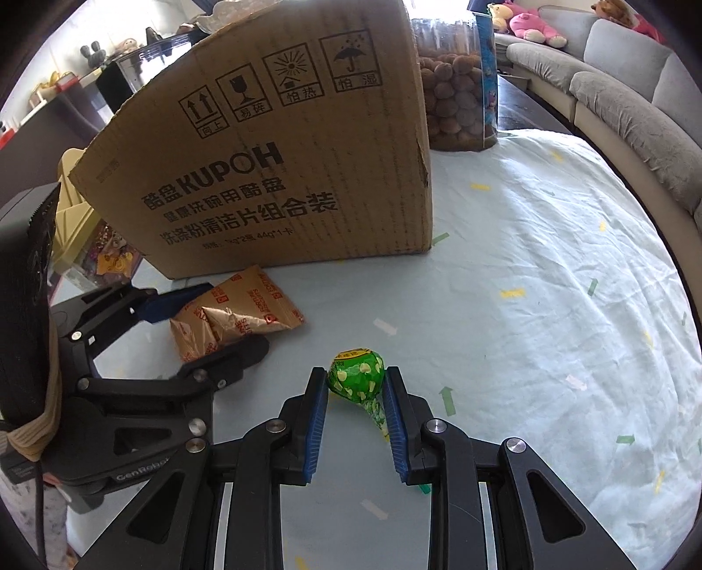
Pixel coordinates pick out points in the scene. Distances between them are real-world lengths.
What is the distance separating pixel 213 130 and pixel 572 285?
20.8cm

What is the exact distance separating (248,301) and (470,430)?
0.441ft

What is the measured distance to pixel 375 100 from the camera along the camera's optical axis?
7.8 centimetres

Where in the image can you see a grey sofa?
(623, 92)

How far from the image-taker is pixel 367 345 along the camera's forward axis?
14.2 cm

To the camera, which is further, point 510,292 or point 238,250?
point 238,250

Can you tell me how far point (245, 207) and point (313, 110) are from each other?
6.9 centimetres

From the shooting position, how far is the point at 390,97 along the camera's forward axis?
7.6 cm

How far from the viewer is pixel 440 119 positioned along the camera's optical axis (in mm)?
191

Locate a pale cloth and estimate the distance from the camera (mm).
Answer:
(548, 272), 135 mm

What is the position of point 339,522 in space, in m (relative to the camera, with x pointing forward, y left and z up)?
(0.097, 0.007, -0.105)

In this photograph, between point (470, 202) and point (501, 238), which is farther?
point (470, 202)

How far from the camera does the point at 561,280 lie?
12.9cm

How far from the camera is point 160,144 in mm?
89

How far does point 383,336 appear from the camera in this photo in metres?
0.142

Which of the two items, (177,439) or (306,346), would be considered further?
(306,346)

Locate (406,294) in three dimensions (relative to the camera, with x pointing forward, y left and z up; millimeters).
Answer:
(151, -29, 4)

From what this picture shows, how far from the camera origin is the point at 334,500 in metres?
0.104

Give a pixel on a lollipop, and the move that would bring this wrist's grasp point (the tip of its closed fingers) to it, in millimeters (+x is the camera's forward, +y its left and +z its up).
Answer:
(357, 379), offset (-24, 0, 6)

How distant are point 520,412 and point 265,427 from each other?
11.1cm
